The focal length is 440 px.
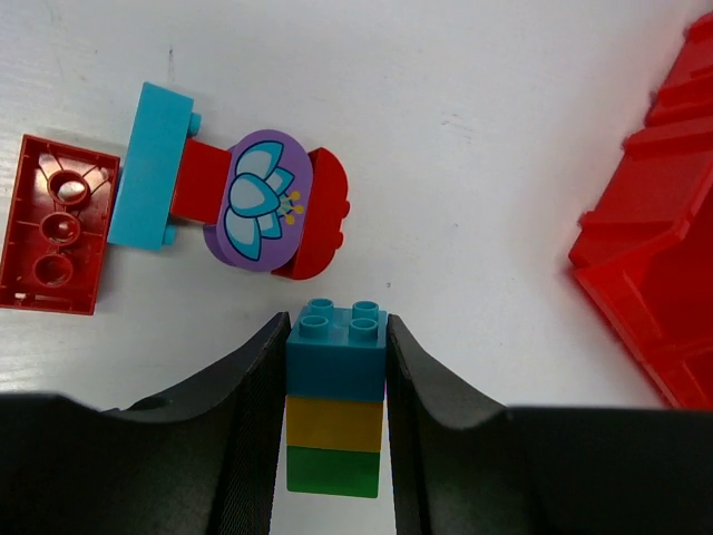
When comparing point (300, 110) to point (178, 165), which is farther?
point (300, 110)

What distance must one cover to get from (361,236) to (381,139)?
5.8 centimetres

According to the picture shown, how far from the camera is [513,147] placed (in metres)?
0.307

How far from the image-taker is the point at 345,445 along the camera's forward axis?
14.4cm

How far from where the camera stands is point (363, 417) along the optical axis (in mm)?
140

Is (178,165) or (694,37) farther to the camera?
(694,37)

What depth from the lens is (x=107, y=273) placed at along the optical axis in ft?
0.624

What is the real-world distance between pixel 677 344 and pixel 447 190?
236 mm

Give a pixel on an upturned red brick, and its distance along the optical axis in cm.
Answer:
(56, 224), 16.7 cm

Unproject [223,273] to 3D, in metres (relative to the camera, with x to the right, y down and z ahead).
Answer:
(-0.065, 0.002, 0.215)

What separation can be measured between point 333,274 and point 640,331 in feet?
0.867

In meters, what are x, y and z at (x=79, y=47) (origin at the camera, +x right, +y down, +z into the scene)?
(-0.115, -0.093, 0.180)

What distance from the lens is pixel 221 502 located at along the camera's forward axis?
69 millimetres

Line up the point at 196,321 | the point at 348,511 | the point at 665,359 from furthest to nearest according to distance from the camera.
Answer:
the point at 665,359 > the point at 348,511 > the point at 196,321

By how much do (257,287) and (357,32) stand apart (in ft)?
0.495

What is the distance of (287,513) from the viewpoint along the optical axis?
0.791 ft

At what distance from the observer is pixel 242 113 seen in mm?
214

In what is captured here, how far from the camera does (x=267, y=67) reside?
21.9 cm
